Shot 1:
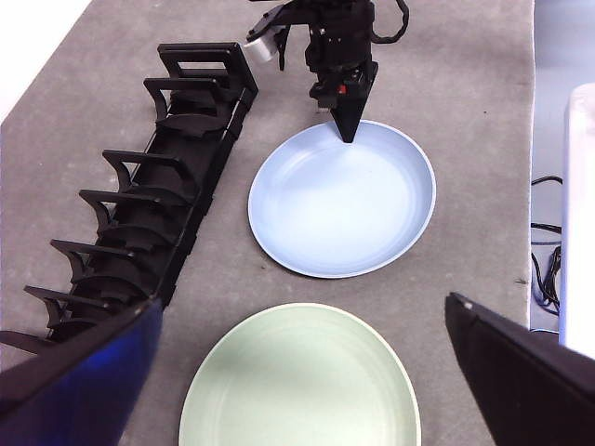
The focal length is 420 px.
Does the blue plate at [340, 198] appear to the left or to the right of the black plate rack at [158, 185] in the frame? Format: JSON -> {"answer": "right"}
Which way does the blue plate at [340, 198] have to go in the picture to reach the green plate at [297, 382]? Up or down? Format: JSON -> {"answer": "down"}
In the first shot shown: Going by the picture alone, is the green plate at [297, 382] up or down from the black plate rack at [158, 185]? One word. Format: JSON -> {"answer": "down"}
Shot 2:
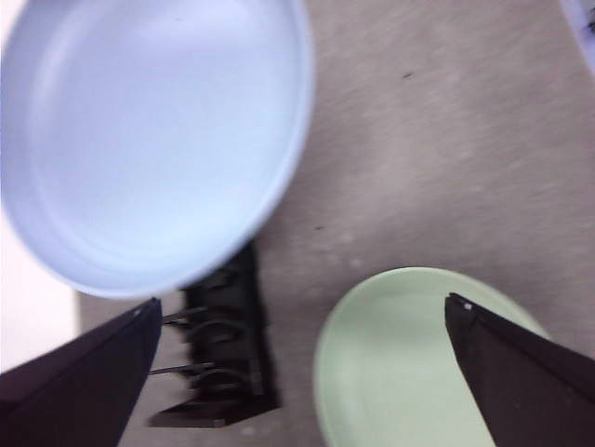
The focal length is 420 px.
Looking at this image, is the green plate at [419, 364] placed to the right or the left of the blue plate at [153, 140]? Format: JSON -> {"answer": "right"}
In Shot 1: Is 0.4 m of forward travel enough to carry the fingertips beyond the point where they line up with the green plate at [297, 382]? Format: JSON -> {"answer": true}
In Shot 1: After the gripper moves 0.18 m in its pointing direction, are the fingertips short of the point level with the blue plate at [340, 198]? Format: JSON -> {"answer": true}
